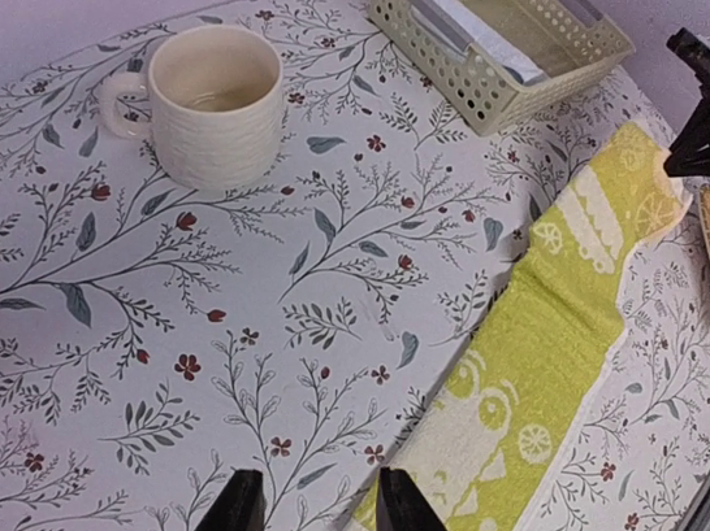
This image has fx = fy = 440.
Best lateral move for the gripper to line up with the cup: left.
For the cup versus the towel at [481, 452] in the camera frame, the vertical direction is up.
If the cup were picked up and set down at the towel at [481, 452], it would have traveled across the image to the right.
